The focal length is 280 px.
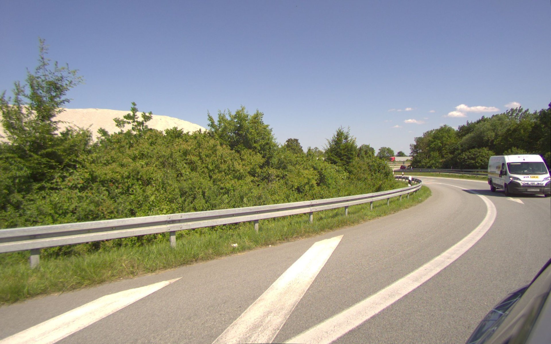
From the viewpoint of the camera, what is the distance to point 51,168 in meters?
7.30

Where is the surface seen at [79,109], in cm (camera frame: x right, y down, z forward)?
(-1918, -566, 2841)

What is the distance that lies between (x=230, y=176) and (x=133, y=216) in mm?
3600

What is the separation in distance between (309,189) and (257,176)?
106 inches

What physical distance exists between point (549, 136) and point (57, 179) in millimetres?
62221

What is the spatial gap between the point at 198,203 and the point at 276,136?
6.53 meters

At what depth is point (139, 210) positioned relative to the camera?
7722mm

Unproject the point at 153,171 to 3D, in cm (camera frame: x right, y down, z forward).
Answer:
(-365, 8, 879)

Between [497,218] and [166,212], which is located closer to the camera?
[166,212]

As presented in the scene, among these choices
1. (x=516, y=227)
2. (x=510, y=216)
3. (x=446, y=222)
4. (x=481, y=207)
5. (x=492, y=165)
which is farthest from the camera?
(x=492, y=165)

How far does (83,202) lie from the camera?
6199 mm

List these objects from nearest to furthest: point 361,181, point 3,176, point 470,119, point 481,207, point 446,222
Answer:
point 3,176, point 446,222, point 481,207, point 361,181, point 470,119

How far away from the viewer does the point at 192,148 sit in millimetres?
11316

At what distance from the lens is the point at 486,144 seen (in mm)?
61497

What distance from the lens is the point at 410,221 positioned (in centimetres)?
883

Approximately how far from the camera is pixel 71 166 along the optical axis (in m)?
7.74

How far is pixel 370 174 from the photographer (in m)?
23.5

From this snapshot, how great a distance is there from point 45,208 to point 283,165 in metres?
9.56

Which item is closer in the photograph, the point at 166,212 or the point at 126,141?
the point at 166,212

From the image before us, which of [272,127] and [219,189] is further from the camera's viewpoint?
[272,127]

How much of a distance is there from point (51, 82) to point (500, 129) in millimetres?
74741

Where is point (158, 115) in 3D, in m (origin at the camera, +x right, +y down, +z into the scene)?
(-12.17, -5.52, 30.66)

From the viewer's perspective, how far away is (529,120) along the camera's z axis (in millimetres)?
50940
